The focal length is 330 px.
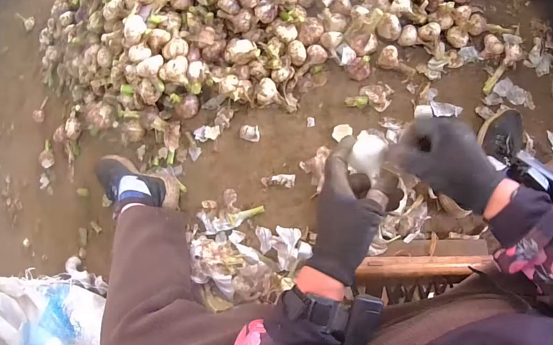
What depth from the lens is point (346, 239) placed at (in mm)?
315

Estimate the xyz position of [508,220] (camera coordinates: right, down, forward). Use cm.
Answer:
(23.0, 4.7, 26.9)

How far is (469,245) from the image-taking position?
1.739 feet

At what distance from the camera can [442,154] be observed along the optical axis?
295 mm

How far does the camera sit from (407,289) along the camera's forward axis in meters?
0.432

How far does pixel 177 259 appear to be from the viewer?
0.539 metres

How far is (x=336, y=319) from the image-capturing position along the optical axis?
0.312 metres

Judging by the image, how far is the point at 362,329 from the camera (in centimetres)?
30.5

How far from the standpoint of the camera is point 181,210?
0.689 meters

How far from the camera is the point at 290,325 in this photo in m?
0.300
